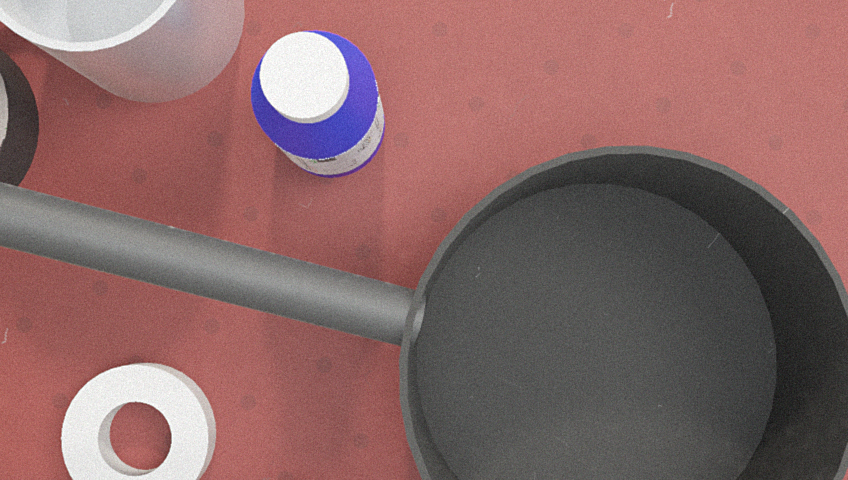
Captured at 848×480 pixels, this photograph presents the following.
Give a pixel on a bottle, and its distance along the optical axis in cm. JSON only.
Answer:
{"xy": [319, 103], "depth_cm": 41.4}

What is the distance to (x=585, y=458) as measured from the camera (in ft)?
1.72

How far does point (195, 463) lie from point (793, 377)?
256 millimetres

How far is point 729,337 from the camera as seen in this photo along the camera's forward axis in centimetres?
52.6

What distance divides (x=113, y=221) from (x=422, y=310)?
0.12 metres

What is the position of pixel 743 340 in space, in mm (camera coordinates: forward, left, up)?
(526, -141, -44)

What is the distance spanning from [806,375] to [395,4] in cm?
23.9

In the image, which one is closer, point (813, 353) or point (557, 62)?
point (813, 353)

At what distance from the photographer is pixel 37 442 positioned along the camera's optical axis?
52.9 centimetres

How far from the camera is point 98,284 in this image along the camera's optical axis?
1.745 feet

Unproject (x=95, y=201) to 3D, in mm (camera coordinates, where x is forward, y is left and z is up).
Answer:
(534, 147, 17)

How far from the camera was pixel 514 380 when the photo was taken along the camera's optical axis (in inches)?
20.67

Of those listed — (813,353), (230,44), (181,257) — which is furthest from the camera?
(230,44)

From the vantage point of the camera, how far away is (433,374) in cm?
52.5

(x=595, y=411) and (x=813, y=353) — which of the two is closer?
(x=813, y=353)

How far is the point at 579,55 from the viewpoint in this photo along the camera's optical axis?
536mm

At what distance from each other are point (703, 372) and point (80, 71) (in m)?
0.29

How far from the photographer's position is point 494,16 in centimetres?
53.7
